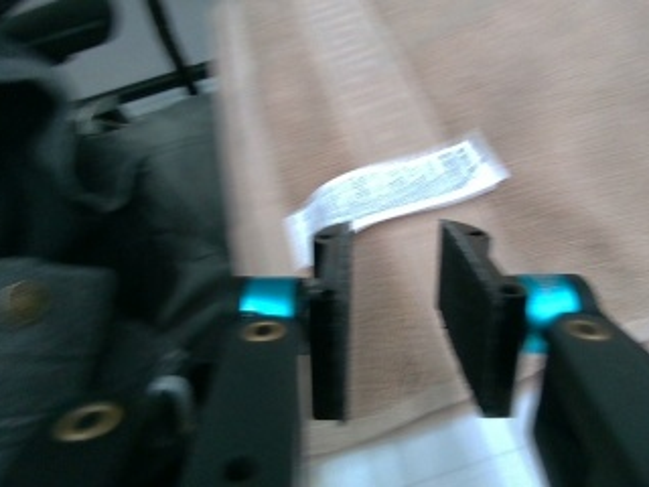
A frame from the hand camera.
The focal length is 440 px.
Q: Can you see whether pixel <254, 159> or pixel <359, 234> is farther from the camera?
A: Pixel <254, 159>
Q: Depth difference? pixel <63, 157> vs. pixel <282, 329>.
A: 21.3 cm
Q: From pixel <254, 159>, how far is pixel <532, 205>?
A: 14.1 cm
Q: So how far away from us is pixel <455, 155> in this picture?
A: 20.8 cm
Q: closer to camera: pixel <589, 57> or pixel <532, 205>?
A: Pixel <532, 205>
